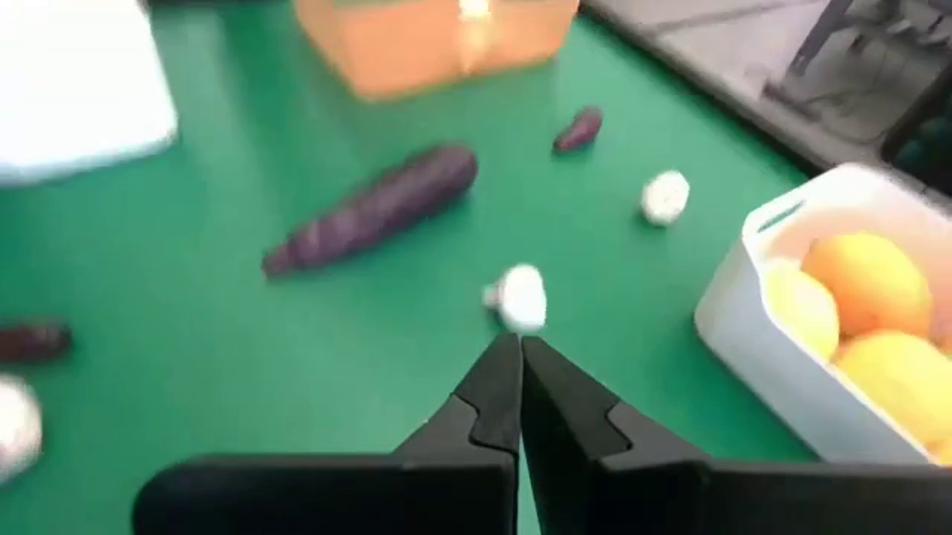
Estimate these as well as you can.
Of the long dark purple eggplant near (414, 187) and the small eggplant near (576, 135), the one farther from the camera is the small eggplant.
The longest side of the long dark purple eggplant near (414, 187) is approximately 160 mm.
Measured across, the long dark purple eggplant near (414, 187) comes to 33 mm.
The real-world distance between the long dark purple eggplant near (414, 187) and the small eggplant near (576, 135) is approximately 165 mm.
